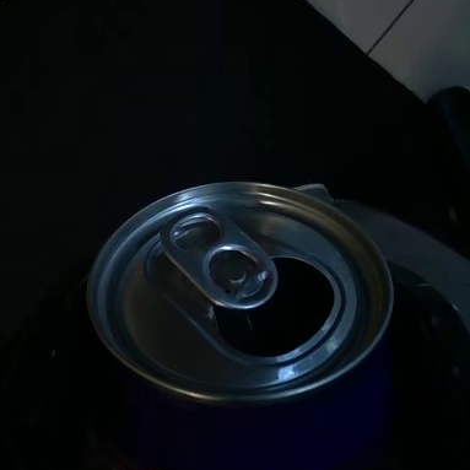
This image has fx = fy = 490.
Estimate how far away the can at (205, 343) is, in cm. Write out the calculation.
Real size ≈ 4.3 cm
Edge pixels: (103, 343), (387, 345)
Size in the image = sqrt((387 - 103)^2 + (345 - 343)^2) = 284 px
Depth = focal length * real size / size in the image = 490 * 4.3 / 284 = 7.4 cm
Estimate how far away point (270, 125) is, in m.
0.589
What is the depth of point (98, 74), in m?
0.574
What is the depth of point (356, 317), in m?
0.075
